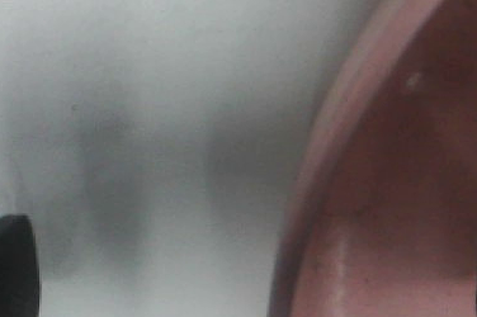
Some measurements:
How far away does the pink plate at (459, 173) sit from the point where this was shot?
Roughly 11.8 centimetres
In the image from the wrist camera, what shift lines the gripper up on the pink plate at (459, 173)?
3.8 centimetres right, 1.7 centimetres up
